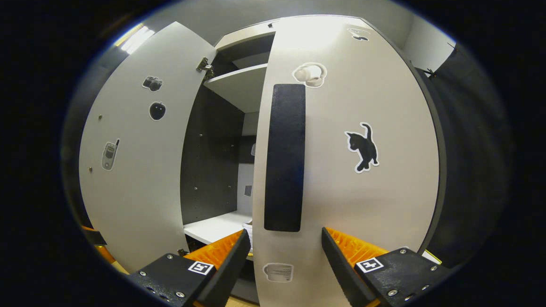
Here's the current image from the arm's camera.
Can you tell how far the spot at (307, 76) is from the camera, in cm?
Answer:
16 cm
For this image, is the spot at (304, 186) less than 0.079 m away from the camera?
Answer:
no
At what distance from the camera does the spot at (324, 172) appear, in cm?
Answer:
14 cm
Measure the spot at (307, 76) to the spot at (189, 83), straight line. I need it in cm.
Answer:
33 cm
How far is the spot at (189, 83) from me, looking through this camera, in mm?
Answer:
323 mm
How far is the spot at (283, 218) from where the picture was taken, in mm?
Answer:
109 mm
